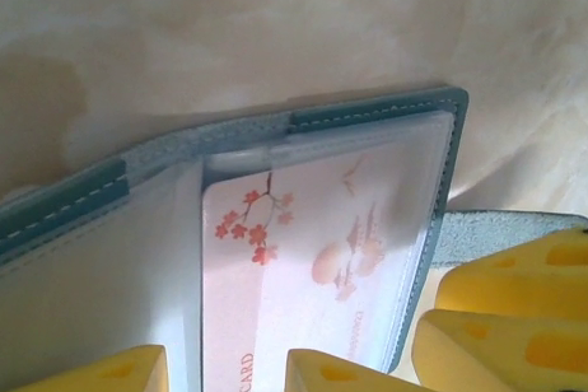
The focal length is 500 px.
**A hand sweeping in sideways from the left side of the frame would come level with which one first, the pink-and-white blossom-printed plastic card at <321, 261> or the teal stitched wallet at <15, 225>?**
The teal stitched wallet

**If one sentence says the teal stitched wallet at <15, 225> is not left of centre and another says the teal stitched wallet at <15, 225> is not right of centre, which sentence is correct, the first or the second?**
The second

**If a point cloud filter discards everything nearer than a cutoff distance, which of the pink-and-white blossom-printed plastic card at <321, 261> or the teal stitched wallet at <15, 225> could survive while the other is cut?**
The pink-and-white blossom-printed plastic card

